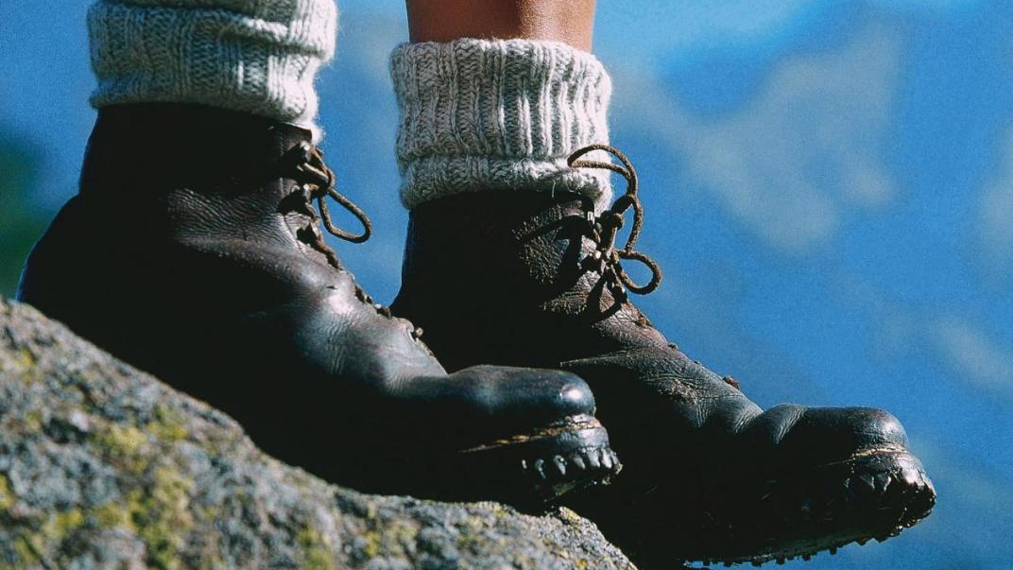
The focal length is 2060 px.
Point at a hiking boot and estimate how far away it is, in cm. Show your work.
Location: (289, 319)
Edges: (81, 178), (565, 492)
Apparent span = sqrt((565 - 81)^2 + (492 - 178)^2) = 577 px
True span ≈ 25.9 cm
Depth = focal length * true span / apparent span = 2060 * 25.9 / 577 = 92.5 cm
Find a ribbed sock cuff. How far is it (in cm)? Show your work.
Location: (210, 22)
Edges: (94, 5), (333, 43)
Apparent span = sqrt((333 - 94)^2 + (43 - 5)^2) = 242 px
True span ≈ 11.1 cm
Depth = focal length * true span / apparent span = 2060 * 11.1 / 242 = 94.5 cm
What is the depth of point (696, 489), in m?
1.03
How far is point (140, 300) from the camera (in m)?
0.92
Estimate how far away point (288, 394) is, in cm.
90.8
